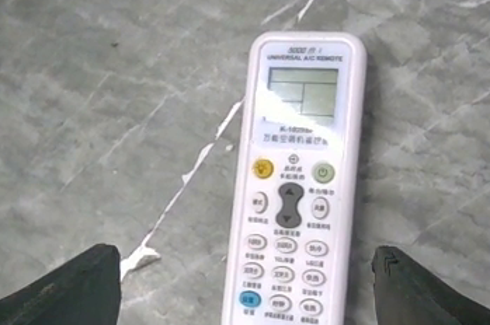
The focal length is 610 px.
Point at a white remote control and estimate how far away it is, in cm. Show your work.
Position in the image: (306, 65)
Endpoints: (234, 186), (353, 198)
Size in pixels = √((353 - 234)² + (198 - 186)²) = 120 px
Actual size ≈ 4.9 cm
Distance from the camera = focal length · actual size / size in pixels = 610 · 4.9 / 120 = 24.9 cm
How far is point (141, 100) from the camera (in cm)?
29.4
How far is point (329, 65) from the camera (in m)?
0.247
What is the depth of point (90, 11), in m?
0.307
